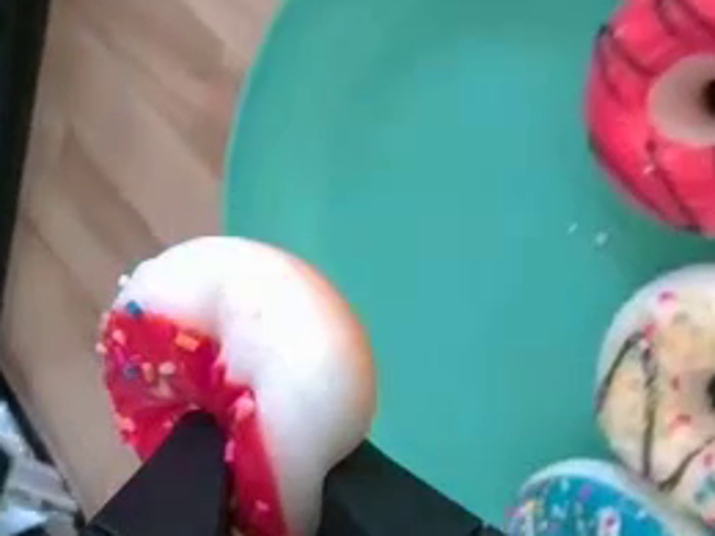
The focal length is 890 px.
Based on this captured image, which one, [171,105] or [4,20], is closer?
[171,105]

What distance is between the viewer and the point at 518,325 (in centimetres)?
22.1

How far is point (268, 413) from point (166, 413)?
0.021m

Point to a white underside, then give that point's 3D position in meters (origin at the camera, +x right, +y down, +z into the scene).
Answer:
(301, 355), at (-0.006, 0.009, 0.094)

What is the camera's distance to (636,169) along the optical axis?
17.5cm

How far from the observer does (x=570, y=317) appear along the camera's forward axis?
0.211m

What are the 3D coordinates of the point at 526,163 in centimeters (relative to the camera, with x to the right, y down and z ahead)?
(3.6, -2.3, 21.0)

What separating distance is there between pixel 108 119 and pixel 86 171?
32 mm

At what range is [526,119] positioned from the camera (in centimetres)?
20.8

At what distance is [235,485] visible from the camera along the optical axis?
0.292 ft

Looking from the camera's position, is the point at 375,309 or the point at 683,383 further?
the point at 375,309

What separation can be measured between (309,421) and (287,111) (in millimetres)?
163

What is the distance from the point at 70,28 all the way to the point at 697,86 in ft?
0.867

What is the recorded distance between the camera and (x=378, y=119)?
0.770 feet

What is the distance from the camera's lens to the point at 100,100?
0.350 m

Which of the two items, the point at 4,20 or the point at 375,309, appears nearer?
the point at 375,309

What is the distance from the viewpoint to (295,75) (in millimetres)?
236

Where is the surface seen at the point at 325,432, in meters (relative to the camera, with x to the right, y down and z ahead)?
(-0.003, 0.016, 0.090)
